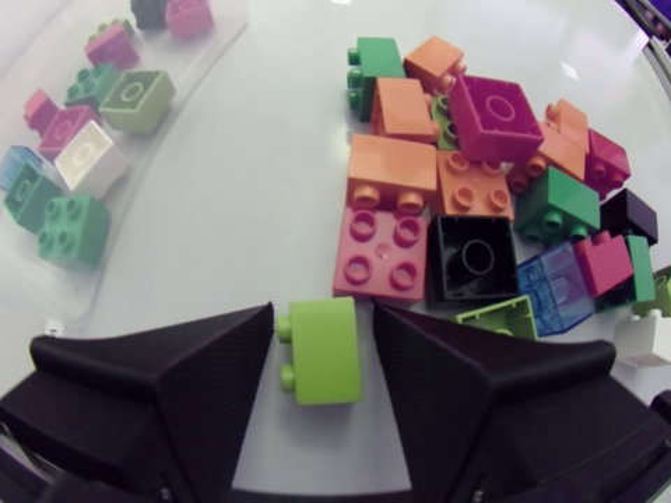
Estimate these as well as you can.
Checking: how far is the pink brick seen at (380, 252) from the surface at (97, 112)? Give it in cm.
~12.3cm

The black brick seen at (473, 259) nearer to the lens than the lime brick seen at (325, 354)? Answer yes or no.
No

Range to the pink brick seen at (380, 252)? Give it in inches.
~4.3in

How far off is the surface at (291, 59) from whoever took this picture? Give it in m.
~0.164m

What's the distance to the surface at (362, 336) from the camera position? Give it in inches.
~4.7in

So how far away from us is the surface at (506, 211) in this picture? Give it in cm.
~11.4cm

